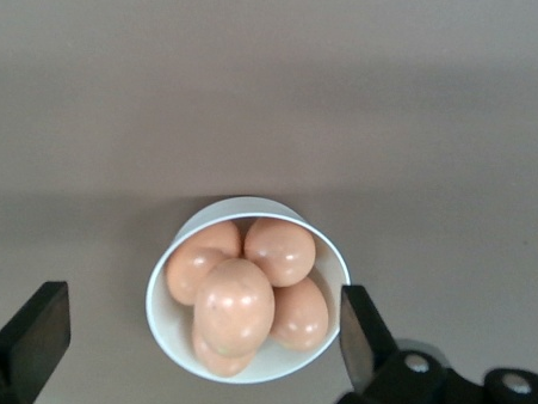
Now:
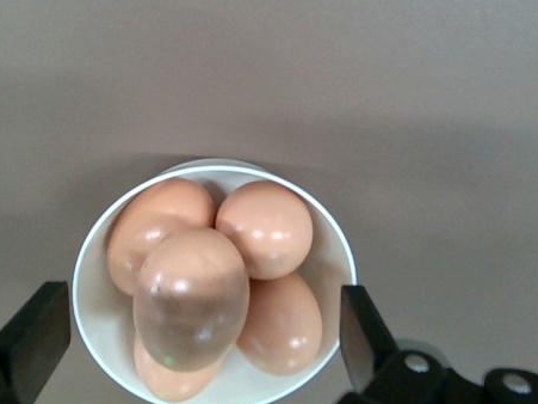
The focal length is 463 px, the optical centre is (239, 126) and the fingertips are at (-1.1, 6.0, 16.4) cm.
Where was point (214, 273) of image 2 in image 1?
[249, 292]
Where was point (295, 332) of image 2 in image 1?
[309, 321]
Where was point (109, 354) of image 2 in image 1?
[175, 347]
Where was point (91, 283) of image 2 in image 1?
[159, 298]
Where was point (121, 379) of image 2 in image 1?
[186, 364]
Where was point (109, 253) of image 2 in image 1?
[168, 276]
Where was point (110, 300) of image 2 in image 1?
[172, 309]
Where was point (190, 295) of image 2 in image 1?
[235, 308]
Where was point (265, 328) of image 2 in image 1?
[286, 320]
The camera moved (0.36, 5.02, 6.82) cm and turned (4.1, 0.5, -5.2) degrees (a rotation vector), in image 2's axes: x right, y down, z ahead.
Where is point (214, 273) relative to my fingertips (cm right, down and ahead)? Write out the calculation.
In image 1: (249, 292)
Lens distortion: small
With the camera's turn undone = (249, 292) rotated by (-4.1, -0.5, 5.2) degrees = (228, 330)
Parallax in y = 330 - 273 = 57 px
Pixels from centre = 330 - 126 = 204 px
Depth = (focal length * move down - pixels from centre * move ahead) / parallax = (463 * 5.02 - 204 * 6.82) / 57 = (2324.26 - 1391.28) / 57 = 932.98 / 57 = 16.4 cm
Right of the camera = (x - centre x) * depth / focal length = (214 - 239) * 16.4 / 463 = -0.9 cm
Down from the camera = (y - centre y) * depth / focal length = (273 - 126) * 16.4 / 463 = 5.2 cm
From the fingertips = (right, down, depth) - fingertips = (-0.9, 5.2, 16.4) - (-1.1, 6.0, 16.4) = (0.2, -0.8, 0.0) cm
Between the fingers? yes
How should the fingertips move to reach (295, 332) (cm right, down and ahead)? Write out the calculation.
In image 1: (309, 321)
Lens distortion: small
With the camera's turn undone = (309, 321) rotated by (-4.1, -0.5, 5.2) degrees = (287, 367)
Parallax in y = 367 - 332 = 35 px
Pixels from centre = 367 - 126 = 241 px
Depth = (focal length * move down - pixels from centre * move ahead) / parallax = (463 * 5.02 - 241 * 6.82) / 35 = (2324.26 - 1643.62) / 35 = 680.64 / 35 = 19.4 cm
Right of the camera = (x - centre x) * depth / focal length = (295 - 239) * 19.4 / 463 = 2.3 cm
Down from the camera = (y - centre y) * depth / focal length = (332 - 126) * 19.4 / 463 = 8.6 cm
From the fingertips = (right, down, depth) - fingertips = (2.3, 8.6, 19.4) - (-1.1, 6.0, 16.4) = (3.4, 2.6, 3.0) cm
Between the fingers? no
